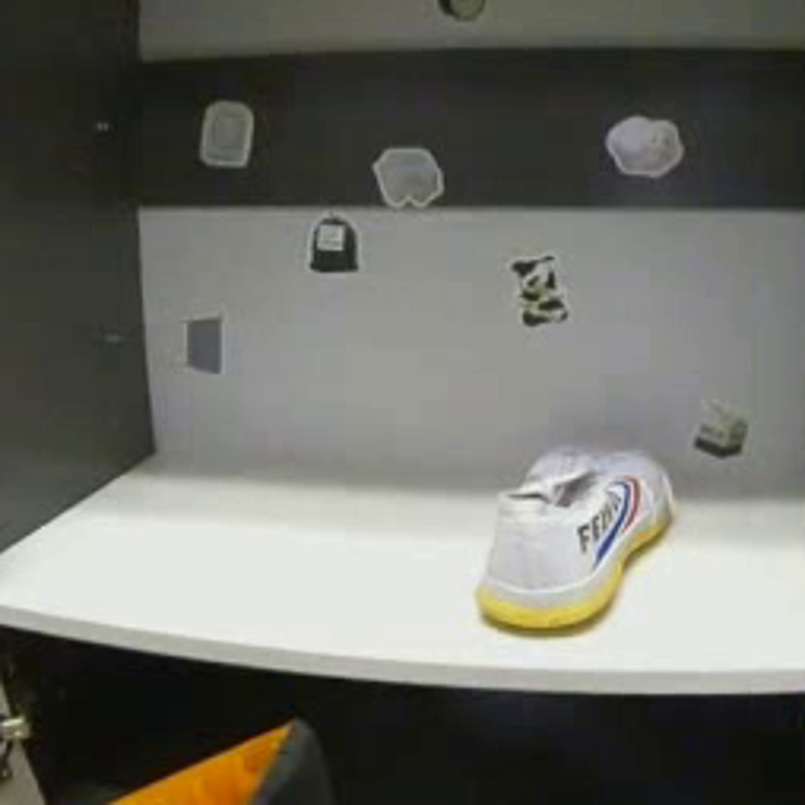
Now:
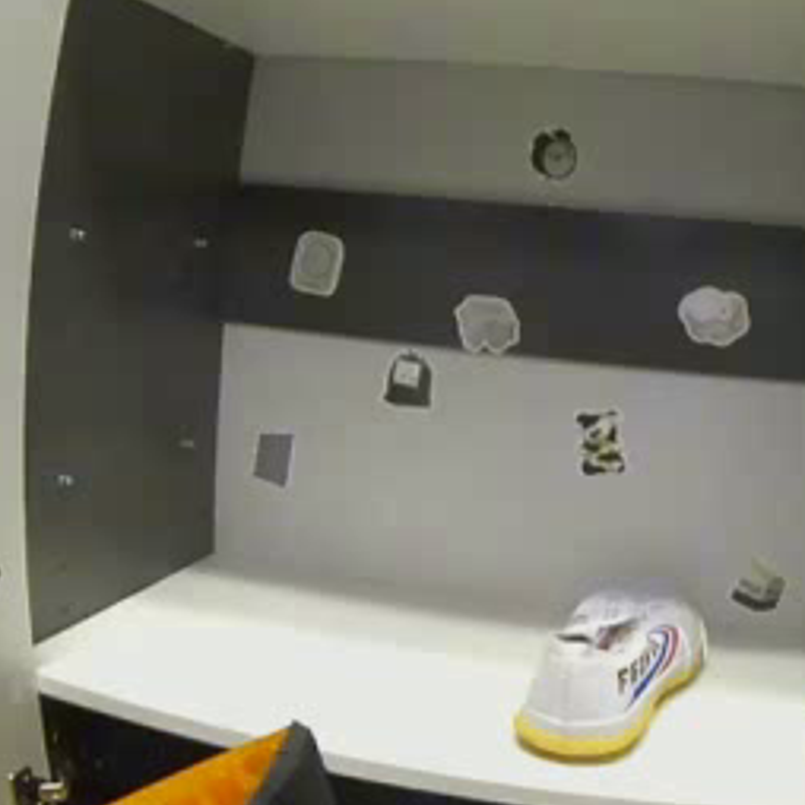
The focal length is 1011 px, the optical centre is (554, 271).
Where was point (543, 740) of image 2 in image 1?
[508, 613]
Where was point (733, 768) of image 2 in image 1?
[714, 628]
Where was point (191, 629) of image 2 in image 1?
[137, 535]
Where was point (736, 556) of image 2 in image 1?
[693, 400]
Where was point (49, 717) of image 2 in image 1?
out of view
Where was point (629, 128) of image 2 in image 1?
out of view
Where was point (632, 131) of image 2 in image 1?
out of view
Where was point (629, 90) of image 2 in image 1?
out of view
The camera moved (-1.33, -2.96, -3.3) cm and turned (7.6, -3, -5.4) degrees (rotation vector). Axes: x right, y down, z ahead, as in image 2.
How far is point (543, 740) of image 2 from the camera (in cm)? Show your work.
Match in image 1: (508, 613)
Lens distortion: too large to triangulate
Depth by eye ≈ 49.0 cm
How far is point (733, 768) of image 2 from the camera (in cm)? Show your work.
Match in image 1: (714, 628)
Lens distortion: too large to triangulate
Depth by eye ≈ 49.3 cm
